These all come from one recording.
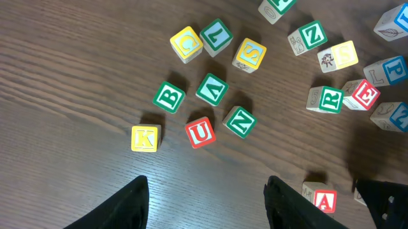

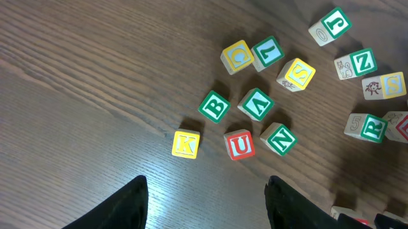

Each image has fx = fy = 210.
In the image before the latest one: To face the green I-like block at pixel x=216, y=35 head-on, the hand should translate 1.3 cm right and 4.8 cm up.
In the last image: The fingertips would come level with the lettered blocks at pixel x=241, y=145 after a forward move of 13.9 cm.
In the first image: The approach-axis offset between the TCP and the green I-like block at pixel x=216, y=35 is 19.2 cm.
